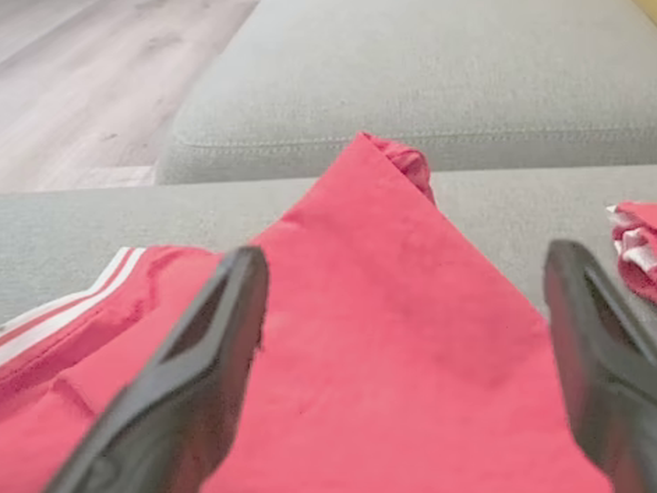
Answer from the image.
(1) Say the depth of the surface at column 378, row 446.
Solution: about 23.3 centimeters
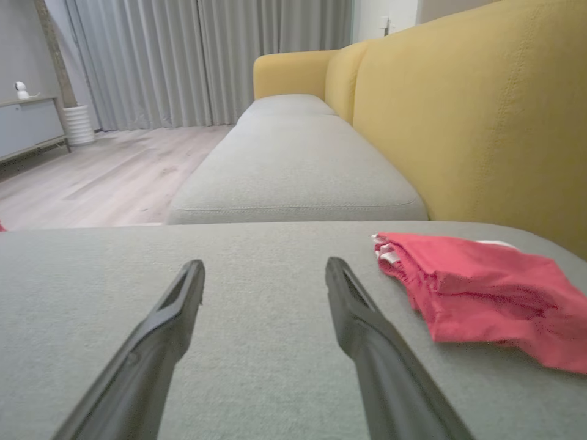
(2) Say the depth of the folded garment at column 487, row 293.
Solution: about 23.3 centimeters
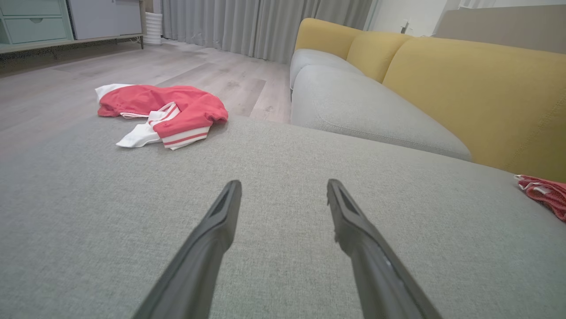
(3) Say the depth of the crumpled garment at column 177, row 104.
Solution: about 36.3 centimeters
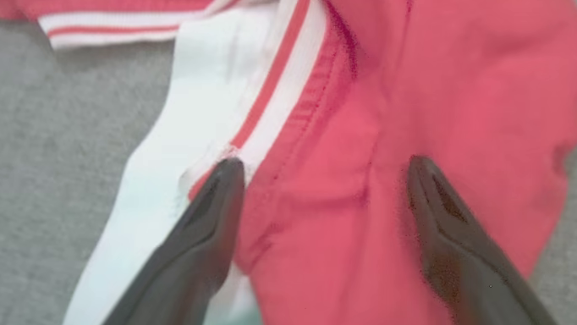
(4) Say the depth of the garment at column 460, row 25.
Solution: about 11.4 centimeters
